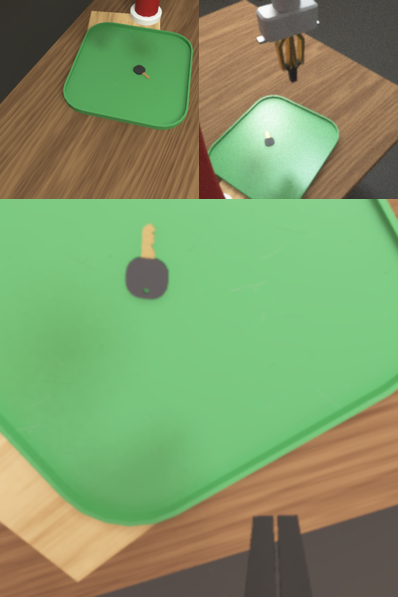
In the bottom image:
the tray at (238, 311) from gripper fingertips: 0.225m
